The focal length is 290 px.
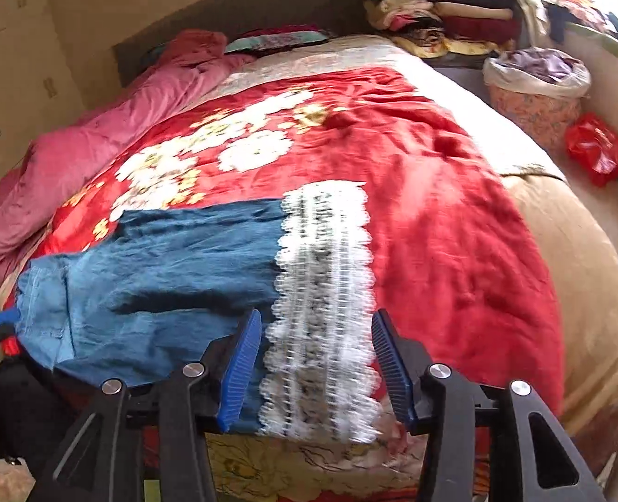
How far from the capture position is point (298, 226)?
23.2cm

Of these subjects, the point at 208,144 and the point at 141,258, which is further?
the point at 208,144

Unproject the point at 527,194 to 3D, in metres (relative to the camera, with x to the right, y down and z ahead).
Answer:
(0.233, -0.060, 0.236)

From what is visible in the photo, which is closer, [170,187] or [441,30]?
[170,187]

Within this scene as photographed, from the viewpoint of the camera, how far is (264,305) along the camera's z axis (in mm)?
202

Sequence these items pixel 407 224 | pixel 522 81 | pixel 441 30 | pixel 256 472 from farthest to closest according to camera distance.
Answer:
1. pixel 441 30
2. pixel 522 81
3. pixel 407 224
4. pixel 256 472

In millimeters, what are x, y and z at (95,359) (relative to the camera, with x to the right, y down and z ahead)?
(-210, 107, 207)

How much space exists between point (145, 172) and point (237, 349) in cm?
48.9

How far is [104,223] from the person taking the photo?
14.69 inches

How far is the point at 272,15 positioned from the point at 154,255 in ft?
6.668

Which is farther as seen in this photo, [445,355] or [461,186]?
[461,186]

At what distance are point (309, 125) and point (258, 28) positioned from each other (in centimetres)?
179.0

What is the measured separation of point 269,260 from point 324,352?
0.086 m

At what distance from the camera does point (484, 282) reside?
0.593ft

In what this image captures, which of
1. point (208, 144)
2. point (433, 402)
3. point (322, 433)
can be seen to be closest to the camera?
point (433, 402)

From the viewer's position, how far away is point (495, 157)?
27.0 cm

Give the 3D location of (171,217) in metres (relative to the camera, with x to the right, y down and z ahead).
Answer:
(-0.158, -0.038, 0.300)

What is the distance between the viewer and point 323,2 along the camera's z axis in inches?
55.27

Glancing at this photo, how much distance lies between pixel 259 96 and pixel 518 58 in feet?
4.526

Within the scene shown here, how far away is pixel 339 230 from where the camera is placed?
21.9 centimetres

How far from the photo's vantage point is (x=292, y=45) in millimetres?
1371

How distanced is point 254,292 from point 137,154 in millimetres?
512

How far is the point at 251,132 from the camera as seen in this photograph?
0.440 m
